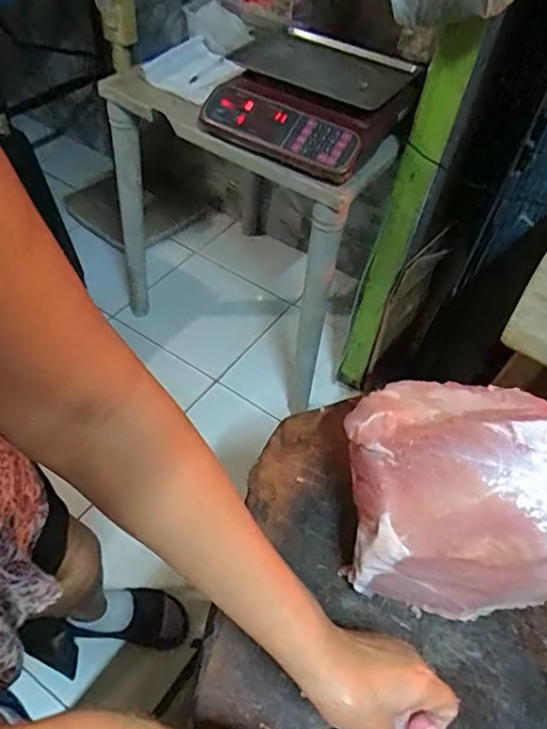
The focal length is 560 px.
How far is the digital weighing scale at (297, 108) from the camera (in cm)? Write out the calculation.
Edge pixels: (230, 58), (414, 110)
Real span ≈ 37.3 cm
Span in the image = sqrt((414 - 230)^2 + (110 - 58)^2) = 191 px
Distance = focal length * real span / span in the image = 560 * 37.3 / 191 = 109.4 cm
